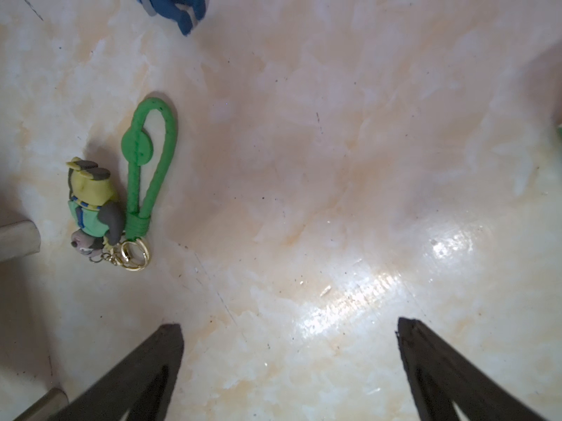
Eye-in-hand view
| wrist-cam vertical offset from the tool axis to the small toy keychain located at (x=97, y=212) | Up: 1.4 centimeters |
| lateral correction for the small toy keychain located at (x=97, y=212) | Left |
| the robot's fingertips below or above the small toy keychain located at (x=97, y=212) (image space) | Below |
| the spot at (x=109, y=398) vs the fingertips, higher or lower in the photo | Lower |
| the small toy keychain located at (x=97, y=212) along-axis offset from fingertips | 7.6 centimeters |
